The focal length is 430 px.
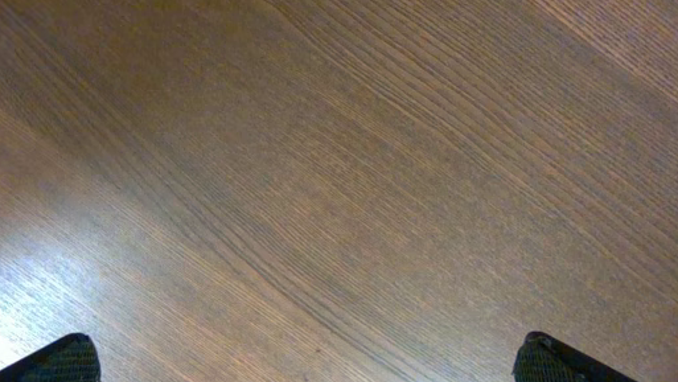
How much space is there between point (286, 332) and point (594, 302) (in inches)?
8.83

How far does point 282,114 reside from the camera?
30.5 centimetres

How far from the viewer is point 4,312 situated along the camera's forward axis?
336 millimetres

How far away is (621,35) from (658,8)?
0.026 meters

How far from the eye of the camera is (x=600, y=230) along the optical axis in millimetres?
306

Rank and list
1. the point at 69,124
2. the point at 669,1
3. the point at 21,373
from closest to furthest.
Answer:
the point at 21,373 → the point at 669,1 → the point at 69,124

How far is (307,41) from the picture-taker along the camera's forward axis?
29.9 cm

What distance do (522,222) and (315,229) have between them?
0.480 feet

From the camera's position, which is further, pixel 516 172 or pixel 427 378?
pixel 427 378

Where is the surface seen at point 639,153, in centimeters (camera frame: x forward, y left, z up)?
(29.9, -20.1, 2.5)

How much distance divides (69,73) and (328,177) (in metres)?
0.209

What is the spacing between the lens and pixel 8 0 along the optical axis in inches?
11.99

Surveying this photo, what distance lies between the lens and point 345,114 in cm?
30.4

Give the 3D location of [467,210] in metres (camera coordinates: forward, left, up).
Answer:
(0.308, -0.090, -0.014)

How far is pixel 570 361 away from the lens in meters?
0.079

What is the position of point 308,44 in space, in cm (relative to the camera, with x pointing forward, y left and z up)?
(29.9, 2.2, 10.2)

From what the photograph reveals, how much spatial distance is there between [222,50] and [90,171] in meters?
0.138

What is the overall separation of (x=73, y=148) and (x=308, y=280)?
0.206 meters

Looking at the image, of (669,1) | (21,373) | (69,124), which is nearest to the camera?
(21,373)

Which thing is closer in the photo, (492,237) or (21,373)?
(21,373)

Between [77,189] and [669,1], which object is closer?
[669,1]

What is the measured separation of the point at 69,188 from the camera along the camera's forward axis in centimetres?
31.9

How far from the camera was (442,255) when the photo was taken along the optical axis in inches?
12.33
